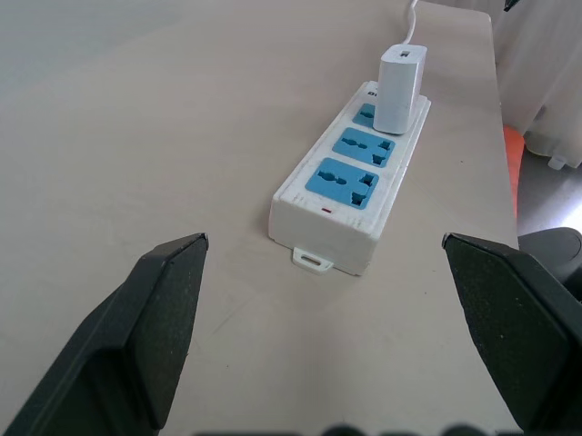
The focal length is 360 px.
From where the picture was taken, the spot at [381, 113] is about 23 cm away.
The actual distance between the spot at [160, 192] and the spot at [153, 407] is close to 17 cm.
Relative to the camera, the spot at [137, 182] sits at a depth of 22 cm.
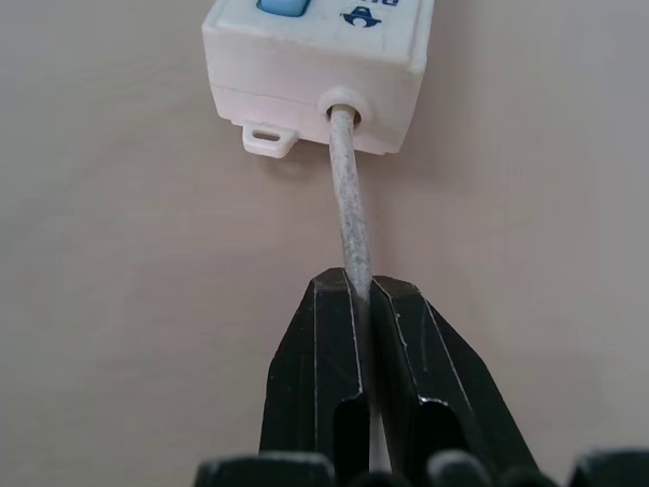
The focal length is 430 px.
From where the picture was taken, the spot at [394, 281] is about 9 cm away.
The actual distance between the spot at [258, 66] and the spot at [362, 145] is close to 4 cm.
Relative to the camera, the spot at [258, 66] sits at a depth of 11 cm.
